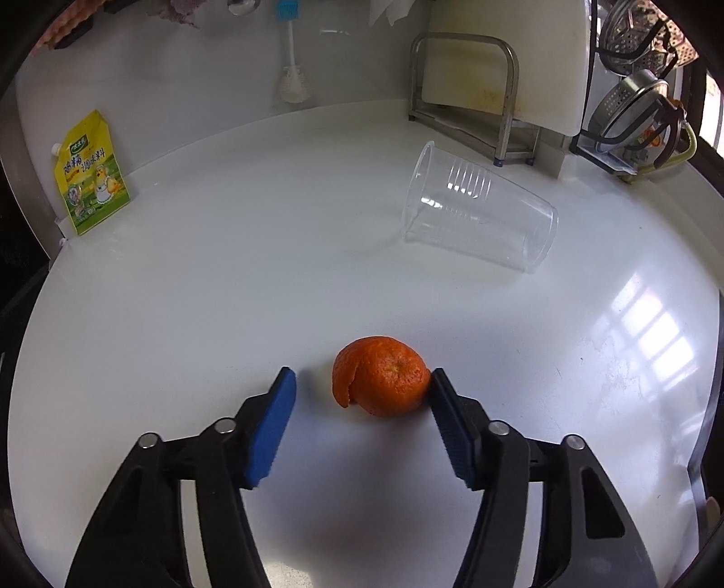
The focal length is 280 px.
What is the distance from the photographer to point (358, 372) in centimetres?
10.7

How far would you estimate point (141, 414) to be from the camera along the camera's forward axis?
114 millimetres

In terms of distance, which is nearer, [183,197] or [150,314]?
[150,314]

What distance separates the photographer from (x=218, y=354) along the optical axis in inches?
5.53

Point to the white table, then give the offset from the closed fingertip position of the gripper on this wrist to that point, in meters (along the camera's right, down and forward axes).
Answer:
(226, 293), offset (-0.090, -0.041, 0.038)

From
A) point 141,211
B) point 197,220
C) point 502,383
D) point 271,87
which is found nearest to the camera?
point 502,383

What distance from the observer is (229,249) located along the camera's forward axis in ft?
0.647

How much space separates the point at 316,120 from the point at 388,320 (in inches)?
14.76

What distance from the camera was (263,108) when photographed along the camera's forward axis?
12.77 inches

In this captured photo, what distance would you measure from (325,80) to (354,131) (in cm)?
10.2

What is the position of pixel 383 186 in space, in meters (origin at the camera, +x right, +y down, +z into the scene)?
(0.020, -0.110, 0.246)

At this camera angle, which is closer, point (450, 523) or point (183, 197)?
point (450, 523)

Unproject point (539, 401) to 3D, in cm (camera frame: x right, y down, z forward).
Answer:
(9.2, 5.1, 11.6)

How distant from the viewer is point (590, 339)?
13.6 cm

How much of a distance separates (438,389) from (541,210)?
0.130m

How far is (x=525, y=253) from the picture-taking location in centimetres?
15.7

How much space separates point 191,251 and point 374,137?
11.43 inches

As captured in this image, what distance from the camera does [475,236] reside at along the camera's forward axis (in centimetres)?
16.8
